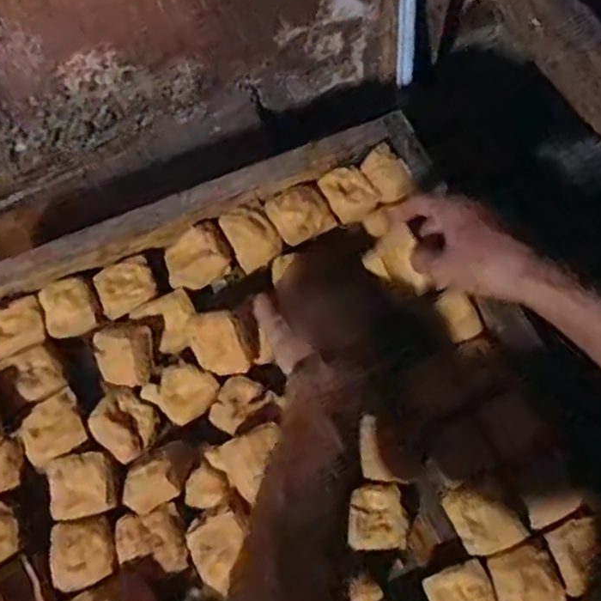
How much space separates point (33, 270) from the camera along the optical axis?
596mm

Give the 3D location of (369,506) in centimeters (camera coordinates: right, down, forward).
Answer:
(5.4, 15.4, 53.6)

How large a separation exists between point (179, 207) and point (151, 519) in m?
0.262

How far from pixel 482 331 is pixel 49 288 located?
376mm

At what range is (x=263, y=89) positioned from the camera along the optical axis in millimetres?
970

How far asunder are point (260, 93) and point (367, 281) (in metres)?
0.494

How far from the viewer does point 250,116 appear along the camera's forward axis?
995mm

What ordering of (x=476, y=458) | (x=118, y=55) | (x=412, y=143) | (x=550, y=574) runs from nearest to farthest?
(x=550, y=574), (x=476, y=458), (x=412, y=143), (x=118, y=55)

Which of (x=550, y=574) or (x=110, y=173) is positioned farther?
(x=110, y=173)

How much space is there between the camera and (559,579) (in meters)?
0.515

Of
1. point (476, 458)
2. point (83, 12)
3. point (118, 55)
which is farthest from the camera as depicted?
point (118, 55)

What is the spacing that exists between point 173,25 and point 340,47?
0.873 feet

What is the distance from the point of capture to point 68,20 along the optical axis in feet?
2.413

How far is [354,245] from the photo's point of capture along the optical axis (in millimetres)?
611

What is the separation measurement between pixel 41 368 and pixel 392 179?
0.348m

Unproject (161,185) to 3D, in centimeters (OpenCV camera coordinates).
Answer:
(-17.5, -14.8, 85.1)

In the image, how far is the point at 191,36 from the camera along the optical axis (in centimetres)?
83.1

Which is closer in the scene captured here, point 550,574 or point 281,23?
point 550,574

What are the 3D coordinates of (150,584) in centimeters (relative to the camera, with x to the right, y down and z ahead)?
(-10.9, 20.4, 52.7)

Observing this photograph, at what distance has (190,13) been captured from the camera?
80.0 centimetres

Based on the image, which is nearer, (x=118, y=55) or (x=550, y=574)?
(x=550, y=574)

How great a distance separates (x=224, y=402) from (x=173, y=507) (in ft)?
0.286

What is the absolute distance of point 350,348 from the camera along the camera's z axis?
583 mm
